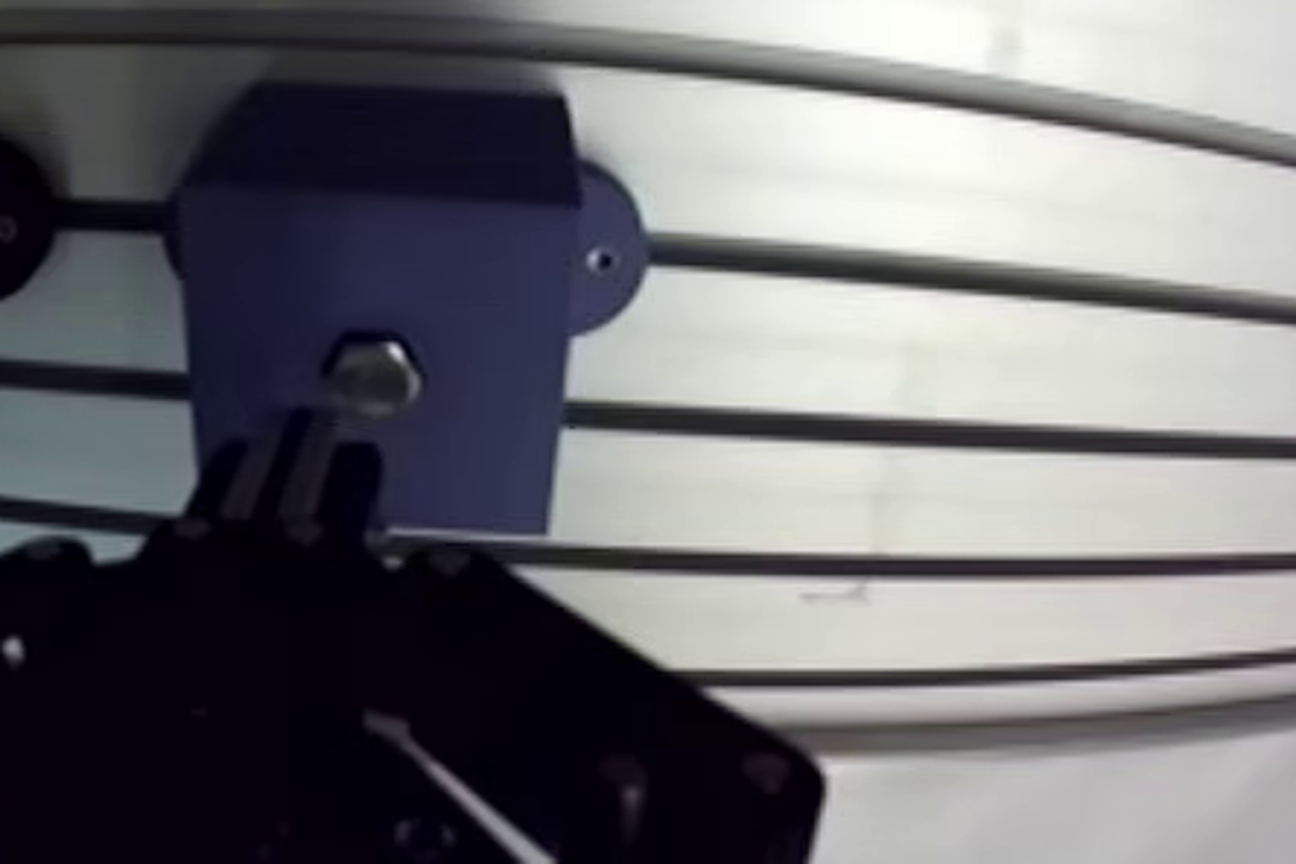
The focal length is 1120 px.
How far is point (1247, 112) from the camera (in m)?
0.254
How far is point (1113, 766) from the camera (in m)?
0.365
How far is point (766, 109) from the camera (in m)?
0.260
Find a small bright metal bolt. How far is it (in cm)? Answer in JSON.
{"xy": [369, 369], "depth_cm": 21.2}
